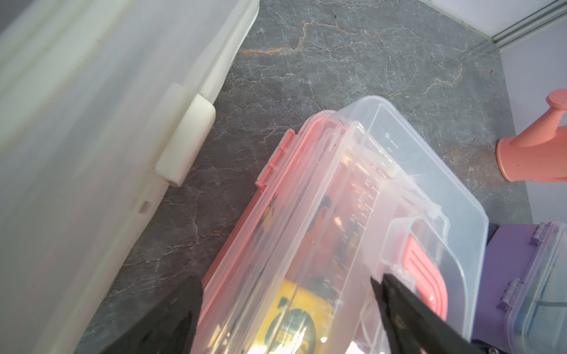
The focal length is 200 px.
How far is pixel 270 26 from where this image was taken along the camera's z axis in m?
0.24

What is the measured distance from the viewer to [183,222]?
0.18 meters

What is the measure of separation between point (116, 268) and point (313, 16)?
32.2 cm

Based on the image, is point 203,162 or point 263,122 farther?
point 263,122

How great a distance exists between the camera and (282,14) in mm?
248

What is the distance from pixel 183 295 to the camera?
3.17 inches

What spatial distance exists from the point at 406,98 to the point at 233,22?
0.31 m

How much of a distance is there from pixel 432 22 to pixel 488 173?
311mm

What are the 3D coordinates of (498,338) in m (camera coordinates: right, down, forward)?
(0.267, 0.193, 0.248)

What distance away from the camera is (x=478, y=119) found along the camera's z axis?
0.42m

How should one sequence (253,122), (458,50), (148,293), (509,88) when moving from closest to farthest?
(148,293) < (253,122) < (458,50) < (509,88)

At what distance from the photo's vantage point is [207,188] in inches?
7.38

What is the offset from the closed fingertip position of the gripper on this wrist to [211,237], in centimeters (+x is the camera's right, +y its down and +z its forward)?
(-6.8, 0.4, 8.8)

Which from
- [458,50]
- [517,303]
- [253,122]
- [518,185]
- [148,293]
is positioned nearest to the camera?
[148,293]

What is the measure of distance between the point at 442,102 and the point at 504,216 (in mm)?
274

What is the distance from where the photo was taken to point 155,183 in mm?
104

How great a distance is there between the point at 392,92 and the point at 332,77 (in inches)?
4.66

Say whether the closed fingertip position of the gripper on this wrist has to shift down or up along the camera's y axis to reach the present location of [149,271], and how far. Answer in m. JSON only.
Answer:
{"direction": "down", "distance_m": 0.024}

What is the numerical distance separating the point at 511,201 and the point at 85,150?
0.68 metres

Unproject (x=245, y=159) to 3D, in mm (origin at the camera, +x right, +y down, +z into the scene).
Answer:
(-41, -15, 206)

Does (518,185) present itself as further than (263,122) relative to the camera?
Yes

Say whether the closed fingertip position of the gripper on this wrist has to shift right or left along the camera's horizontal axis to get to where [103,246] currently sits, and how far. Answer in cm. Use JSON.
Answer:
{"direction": "left", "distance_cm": 8.2}

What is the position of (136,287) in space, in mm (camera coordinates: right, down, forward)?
(-117, 84, 157)

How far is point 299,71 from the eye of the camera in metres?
0.25

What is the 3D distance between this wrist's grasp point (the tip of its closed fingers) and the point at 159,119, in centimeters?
9.8

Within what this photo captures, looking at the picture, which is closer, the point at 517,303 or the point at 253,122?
the point at 253,122

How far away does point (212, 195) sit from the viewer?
0.618ft
